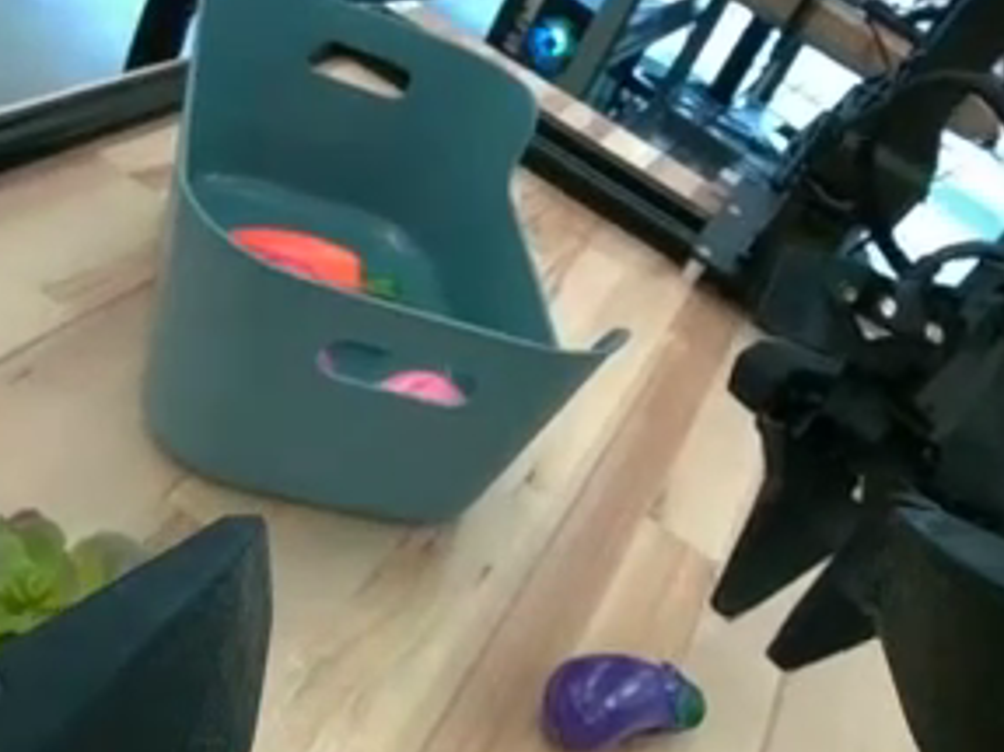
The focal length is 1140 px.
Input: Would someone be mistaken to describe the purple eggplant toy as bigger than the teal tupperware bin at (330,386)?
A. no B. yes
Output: B
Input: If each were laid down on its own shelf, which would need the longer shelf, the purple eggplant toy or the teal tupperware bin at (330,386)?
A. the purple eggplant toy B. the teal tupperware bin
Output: B
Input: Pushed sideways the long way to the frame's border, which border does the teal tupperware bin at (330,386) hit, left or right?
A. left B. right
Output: B
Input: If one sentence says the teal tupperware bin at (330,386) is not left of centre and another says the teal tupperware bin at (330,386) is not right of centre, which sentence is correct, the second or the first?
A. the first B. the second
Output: B
